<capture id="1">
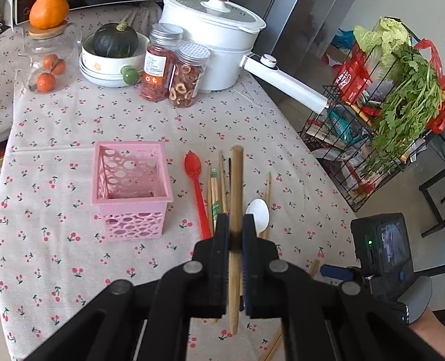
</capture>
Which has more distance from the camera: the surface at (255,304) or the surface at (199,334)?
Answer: surface at (199,334)
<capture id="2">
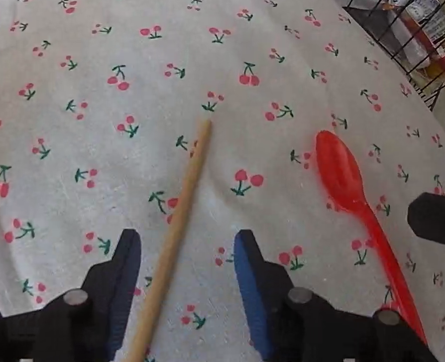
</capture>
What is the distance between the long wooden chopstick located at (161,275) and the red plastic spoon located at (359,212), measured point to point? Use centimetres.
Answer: 10.6
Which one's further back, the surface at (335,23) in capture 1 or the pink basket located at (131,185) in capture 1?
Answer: surface at (335,23) in capture 1
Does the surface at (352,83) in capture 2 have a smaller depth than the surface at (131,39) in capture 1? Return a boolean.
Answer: True
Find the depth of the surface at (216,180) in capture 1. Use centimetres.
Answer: 35.9
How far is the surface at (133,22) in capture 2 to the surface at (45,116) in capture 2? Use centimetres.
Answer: 8.3
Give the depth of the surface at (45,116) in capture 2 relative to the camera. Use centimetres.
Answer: 14.1
